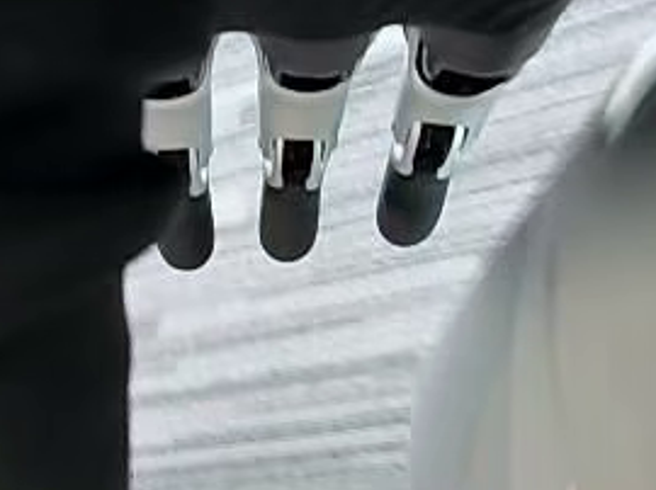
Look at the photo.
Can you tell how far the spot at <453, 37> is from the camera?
11.5 cm

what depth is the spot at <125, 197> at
6.2 cm

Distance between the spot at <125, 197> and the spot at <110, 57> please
1.1 cm

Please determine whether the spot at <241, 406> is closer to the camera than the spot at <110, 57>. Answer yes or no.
No

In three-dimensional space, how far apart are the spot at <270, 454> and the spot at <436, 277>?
20.3 cm

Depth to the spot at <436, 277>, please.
61.9 cm

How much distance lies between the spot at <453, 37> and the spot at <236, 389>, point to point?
55.9 cm

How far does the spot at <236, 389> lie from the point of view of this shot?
64.1 cm

